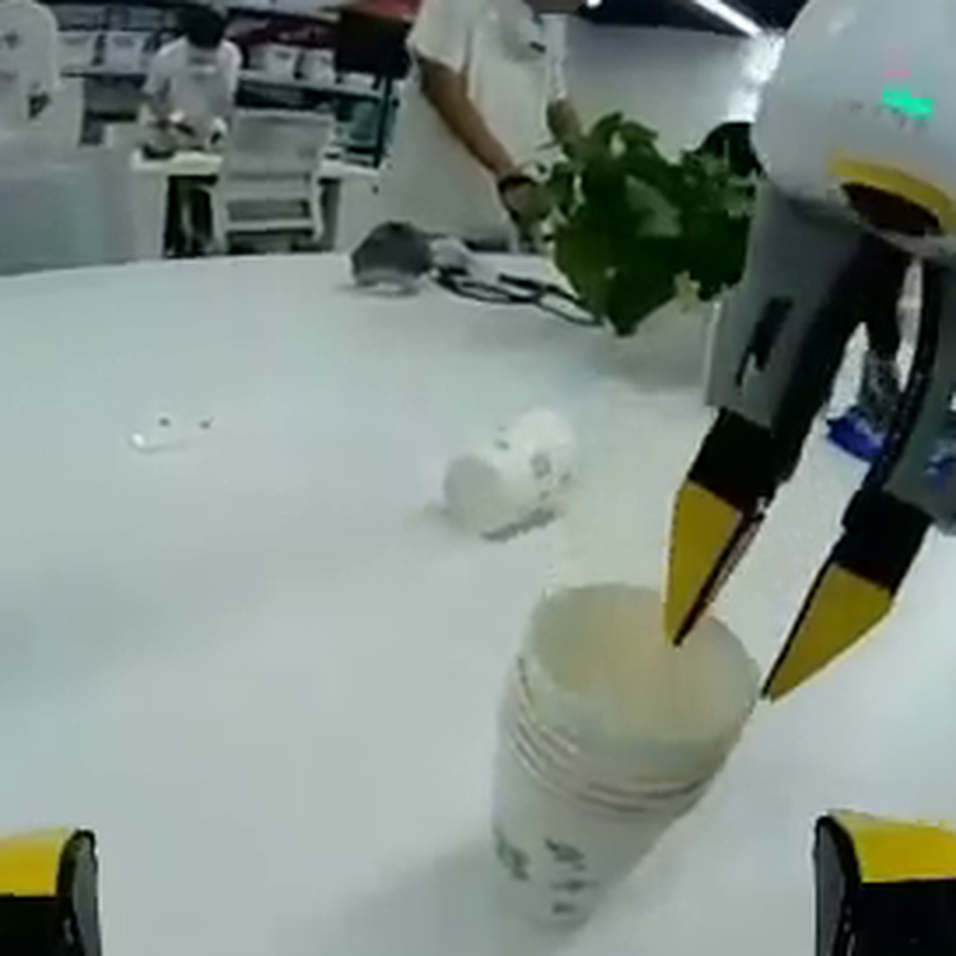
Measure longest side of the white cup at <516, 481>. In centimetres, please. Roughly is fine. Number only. 10
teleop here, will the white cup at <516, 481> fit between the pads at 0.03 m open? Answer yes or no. No.
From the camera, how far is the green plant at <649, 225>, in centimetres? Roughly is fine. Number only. 75
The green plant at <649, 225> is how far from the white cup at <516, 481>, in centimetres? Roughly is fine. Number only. 43
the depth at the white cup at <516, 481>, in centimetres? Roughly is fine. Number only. 47
